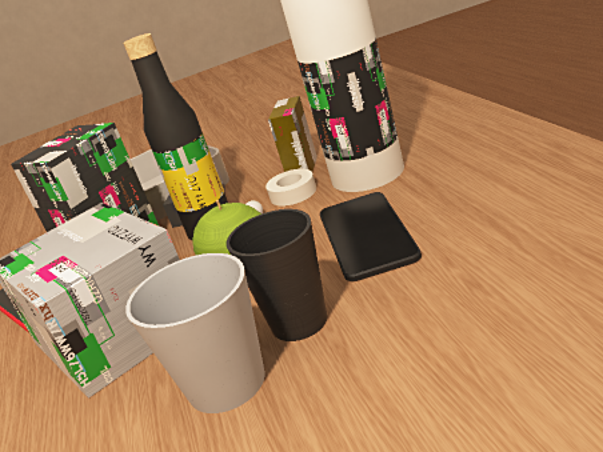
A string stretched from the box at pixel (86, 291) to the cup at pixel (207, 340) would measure 14.0 centimetres.
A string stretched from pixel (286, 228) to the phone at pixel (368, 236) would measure 11.9 centimetres.
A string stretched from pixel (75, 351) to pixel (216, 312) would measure 16.4 centimetres.
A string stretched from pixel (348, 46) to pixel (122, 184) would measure 28.9 centimetres.
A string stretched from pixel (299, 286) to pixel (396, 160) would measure 29.1 centimetres.
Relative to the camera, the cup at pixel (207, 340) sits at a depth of 44.2 centimetres.
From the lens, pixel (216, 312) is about 43.6 centimetres away.
